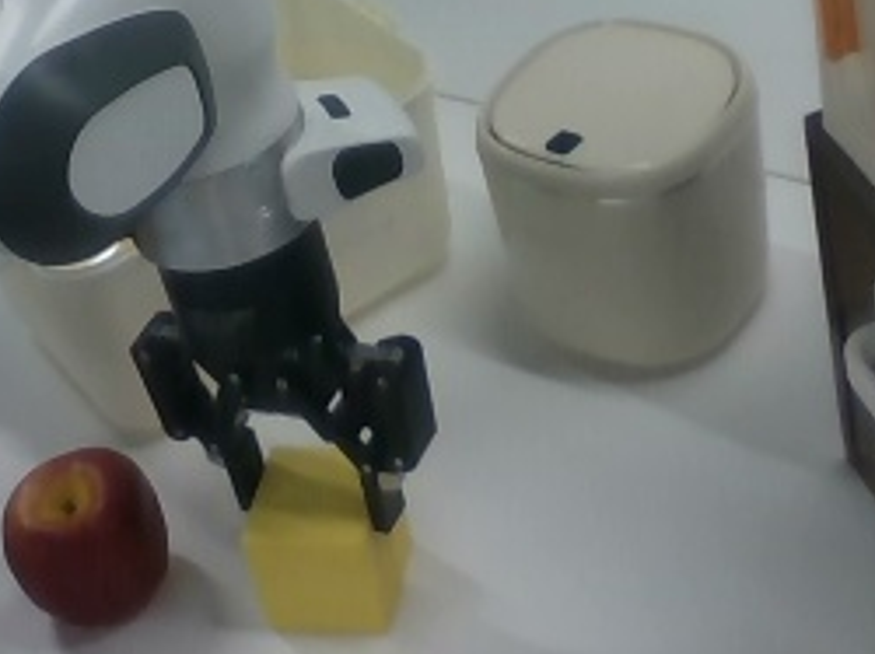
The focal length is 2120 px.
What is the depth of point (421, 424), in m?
0.96
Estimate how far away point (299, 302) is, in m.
0.92
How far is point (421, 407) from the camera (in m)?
0.96
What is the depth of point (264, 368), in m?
0.96
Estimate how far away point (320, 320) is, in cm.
93.2
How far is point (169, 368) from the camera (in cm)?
98.9
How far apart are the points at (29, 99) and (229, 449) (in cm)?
29.8
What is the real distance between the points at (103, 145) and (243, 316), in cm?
15.4
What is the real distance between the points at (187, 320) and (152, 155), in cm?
14.1
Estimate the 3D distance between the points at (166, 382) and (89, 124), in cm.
24.9
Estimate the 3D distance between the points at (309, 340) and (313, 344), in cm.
0.3
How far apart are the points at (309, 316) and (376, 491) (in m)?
0.10
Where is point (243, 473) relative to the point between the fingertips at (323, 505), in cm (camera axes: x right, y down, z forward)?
-3.9, -1.5, 0.2
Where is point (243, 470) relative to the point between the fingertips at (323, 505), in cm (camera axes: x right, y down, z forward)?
-3.9, -1.6, 0.2
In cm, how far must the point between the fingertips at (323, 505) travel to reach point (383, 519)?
4.2
